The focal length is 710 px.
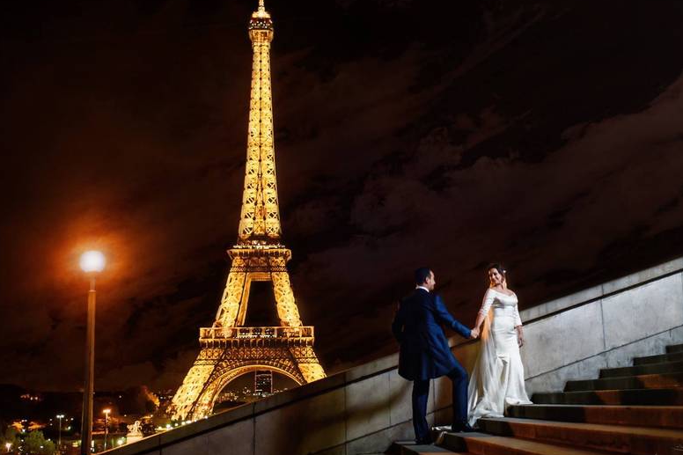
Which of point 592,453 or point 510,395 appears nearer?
point 592,453

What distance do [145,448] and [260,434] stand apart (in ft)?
4.51

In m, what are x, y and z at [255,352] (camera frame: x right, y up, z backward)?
(-5.47, -7.99, -45.68)

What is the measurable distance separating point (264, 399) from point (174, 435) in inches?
46.2

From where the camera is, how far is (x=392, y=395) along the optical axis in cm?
934

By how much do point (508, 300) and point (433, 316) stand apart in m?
1.24

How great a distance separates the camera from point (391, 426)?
921cm

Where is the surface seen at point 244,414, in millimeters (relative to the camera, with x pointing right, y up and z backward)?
(-1218, -2342, -8962)

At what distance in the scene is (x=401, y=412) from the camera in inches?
366

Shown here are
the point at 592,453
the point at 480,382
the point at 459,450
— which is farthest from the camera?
the point at 480,382

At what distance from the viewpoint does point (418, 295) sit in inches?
324

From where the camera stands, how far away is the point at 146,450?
8.52 meters

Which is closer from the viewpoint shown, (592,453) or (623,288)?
(592,453)

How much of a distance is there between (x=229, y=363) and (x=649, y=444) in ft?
140

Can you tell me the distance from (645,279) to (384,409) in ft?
13.5

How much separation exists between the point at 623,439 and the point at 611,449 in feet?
0.61

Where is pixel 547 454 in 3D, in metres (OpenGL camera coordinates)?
(1.51, -1.67, -5.18)

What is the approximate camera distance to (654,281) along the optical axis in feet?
32.5

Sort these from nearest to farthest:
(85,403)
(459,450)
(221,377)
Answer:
(459,450) < (85,403) < (221,377)

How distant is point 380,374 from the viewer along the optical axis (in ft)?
31.0

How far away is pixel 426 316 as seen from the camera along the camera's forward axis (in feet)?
26.5

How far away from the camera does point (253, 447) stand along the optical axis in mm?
8841

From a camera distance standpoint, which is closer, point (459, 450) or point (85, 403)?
point (459, 450)
